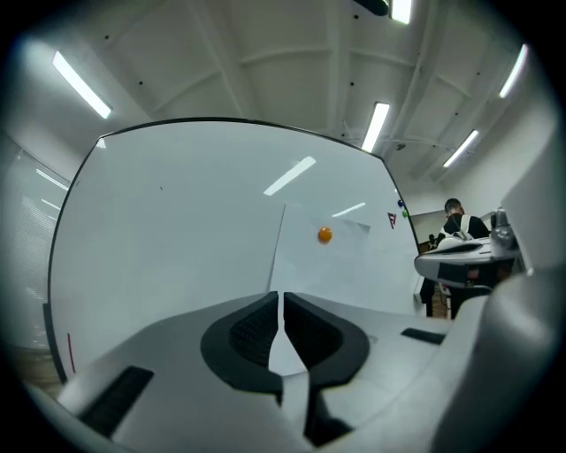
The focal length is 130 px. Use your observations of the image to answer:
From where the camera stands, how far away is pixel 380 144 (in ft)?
7.935

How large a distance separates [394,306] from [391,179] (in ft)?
1.677

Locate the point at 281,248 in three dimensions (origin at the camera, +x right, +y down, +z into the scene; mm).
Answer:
(-2, 40, 241)

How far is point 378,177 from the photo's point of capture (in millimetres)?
442

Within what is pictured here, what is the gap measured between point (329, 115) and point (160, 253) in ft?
10.006

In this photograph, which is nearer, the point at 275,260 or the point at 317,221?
the point at 275,260

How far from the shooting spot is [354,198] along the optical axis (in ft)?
1.142

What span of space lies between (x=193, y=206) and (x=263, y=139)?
0.866 ft

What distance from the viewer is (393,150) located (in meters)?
2.510

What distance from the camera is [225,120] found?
1.085ft

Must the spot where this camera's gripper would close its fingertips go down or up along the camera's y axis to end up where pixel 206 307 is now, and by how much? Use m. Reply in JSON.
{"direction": "down", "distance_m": 0.074}

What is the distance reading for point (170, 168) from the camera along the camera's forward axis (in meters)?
0.235

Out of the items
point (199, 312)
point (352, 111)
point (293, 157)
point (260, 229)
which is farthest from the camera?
point (352, 111)

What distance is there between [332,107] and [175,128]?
8.843ft

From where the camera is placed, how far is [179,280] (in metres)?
0.175

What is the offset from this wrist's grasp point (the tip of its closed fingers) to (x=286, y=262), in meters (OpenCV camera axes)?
(0.000, 0.011, 0.125)

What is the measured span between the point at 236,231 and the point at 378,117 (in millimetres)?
2176

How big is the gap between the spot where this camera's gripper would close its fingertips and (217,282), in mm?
144

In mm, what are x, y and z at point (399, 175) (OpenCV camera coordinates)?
(3889, -1695, 3471)

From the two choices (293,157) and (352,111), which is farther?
(352,111)

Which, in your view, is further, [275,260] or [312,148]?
[312,148]

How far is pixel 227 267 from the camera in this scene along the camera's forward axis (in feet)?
0.674

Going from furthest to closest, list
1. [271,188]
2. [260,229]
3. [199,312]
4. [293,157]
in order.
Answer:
[293,157] > [271,188] > [260,229] > [199,312]

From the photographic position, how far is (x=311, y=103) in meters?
1.899

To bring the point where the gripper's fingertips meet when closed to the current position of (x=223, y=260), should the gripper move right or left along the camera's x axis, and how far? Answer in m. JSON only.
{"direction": "left", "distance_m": 0.106}

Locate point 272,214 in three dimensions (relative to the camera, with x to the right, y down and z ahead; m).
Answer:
(-0.020, -0.023, 0.262)

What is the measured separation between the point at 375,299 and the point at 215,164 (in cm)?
48.7
